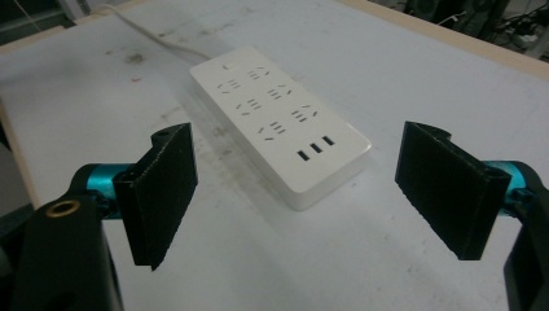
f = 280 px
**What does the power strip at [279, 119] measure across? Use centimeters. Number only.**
9.0

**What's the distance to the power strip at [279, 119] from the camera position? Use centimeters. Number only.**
26.8

